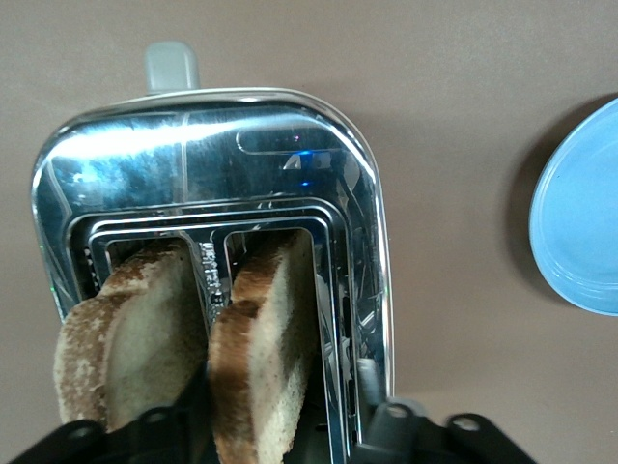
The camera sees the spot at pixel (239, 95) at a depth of 14.3 cm.
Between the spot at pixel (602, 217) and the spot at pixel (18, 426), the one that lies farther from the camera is the spot at pixel (18, 426).
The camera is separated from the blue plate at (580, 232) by 32.9 cm.
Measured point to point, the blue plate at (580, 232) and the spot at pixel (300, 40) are 29.3 cm apart.
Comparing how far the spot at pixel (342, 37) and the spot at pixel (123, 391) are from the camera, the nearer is the spot at pixel (123, 391).
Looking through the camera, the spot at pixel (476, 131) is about 31.5 cm away.
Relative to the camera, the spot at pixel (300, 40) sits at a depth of 29.8 cm.
